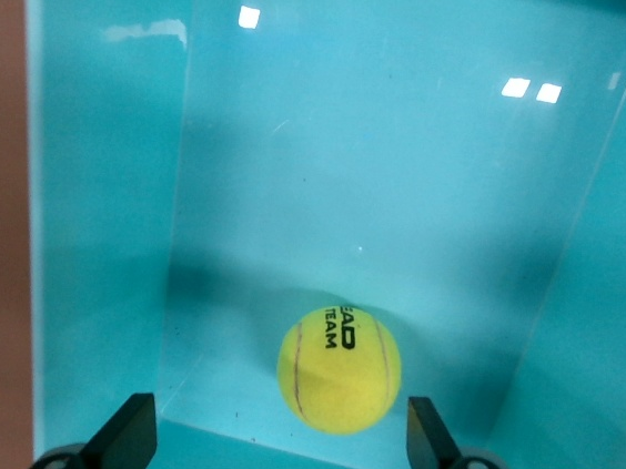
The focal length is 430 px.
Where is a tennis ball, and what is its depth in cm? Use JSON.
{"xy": [339, 370], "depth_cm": 19.9}
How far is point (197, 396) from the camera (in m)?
0.282
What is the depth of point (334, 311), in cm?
22.2
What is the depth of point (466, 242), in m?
0.230
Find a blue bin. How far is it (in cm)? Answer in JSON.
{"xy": [100, 204], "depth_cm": 18.1}
